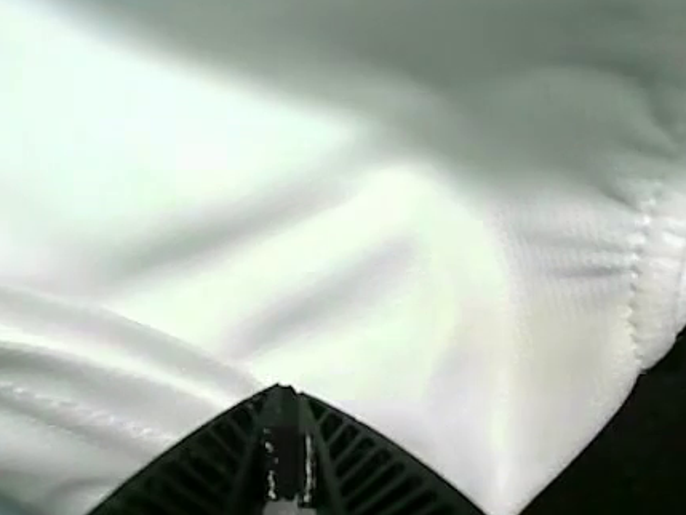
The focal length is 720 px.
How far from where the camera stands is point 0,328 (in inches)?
5.83

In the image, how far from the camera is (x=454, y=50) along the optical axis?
15.0 cm

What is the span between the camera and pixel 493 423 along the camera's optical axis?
0.155 meters

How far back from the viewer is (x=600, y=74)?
15.2cm

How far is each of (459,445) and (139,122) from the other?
0.094 metres

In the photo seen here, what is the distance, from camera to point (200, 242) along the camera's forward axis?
14.9cm

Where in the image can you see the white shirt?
(296, 202)

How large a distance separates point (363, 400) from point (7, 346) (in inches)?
2.93

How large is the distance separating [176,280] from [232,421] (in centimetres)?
4.1

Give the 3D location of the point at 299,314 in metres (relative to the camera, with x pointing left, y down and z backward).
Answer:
(0.009, 0.012, -0.151)

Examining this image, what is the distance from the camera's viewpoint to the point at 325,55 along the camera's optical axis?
0.149 meters

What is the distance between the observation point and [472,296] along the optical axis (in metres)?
0.153

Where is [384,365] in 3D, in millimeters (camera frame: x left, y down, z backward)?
(-9, 23, -151)

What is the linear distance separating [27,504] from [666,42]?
0.163 meters

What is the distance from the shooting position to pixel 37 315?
5.85 inches
